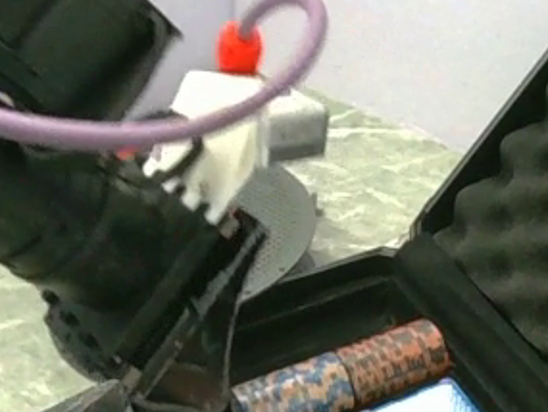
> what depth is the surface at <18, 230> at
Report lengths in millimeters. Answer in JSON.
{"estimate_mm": 318}
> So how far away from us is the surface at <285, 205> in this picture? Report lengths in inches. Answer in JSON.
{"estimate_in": 23.9}
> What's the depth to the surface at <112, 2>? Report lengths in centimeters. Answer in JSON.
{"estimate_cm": 29.6}
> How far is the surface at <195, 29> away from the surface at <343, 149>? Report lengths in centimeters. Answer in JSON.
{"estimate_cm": 23.2}
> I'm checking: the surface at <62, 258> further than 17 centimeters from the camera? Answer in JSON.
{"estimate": true}
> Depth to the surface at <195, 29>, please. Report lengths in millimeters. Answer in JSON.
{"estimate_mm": 913}
